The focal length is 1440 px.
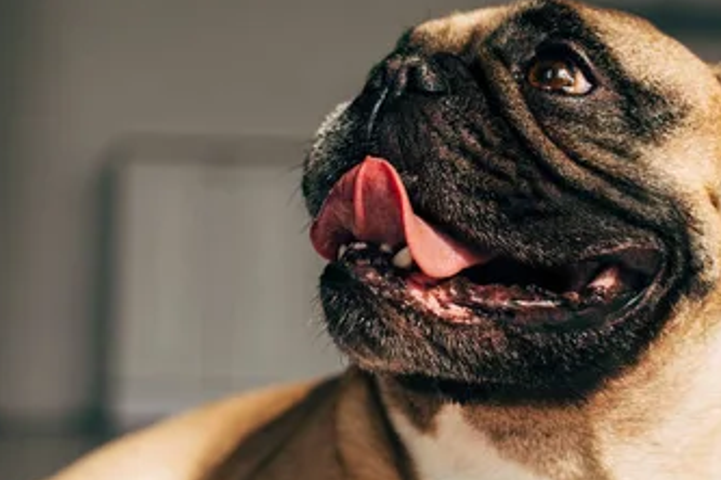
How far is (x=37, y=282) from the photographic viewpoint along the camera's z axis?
14.0ft

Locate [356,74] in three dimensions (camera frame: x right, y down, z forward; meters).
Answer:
(-0.01, -0.51, 4.44)

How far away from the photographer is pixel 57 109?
14.1ft

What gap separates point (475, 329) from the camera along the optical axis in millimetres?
933

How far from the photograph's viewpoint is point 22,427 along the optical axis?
4.06m

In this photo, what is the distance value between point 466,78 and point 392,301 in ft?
0.59

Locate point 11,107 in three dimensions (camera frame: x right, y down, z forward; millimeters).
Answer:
(-1044, -398, 4278)

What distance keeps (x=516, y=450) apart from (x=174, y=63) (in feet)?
11.4

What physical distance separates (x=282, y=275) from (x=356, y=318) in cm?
307

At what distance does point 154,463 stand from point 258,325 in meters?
2.69

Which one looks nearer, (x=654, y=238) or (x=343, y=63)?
(x=654, y=238)

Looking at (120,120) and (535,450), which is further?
(120,120)

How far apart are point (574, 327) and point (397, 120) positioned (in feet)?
0.62

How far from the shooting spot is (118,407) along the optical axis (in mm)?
3898

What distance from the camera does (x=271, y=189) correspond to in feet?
13.2

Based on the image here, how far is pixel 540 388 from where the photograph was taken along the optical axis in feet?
3.20

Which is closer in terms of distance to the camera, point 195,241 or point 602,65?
point 602,65

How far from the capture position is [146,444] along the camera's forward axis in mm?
1321

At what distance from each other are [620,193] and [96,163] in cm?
347

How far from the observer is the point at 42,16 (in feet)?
14.0

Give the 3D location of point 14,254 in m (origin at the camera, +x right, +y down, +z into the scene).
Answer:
(-1.03, 0.04, 4.27)
